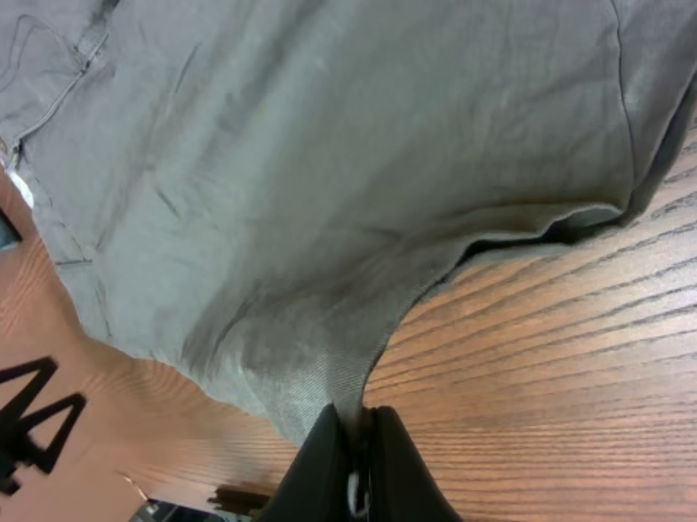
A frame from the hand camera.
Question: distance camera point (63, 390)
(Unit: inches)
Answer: Approximately 32 in

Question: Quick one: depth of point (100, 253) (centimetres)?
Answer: Approximately 40 cm

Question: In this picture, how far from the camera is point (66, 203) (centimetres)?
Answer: Approximately 39 cm

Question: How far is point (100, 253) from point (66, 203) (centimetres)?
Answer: Approximately 5 cm

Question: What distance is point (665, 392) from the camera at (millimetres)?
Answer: Approximately 187 mm

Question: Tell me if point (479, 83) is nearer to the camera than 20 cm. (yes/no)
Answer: Yes

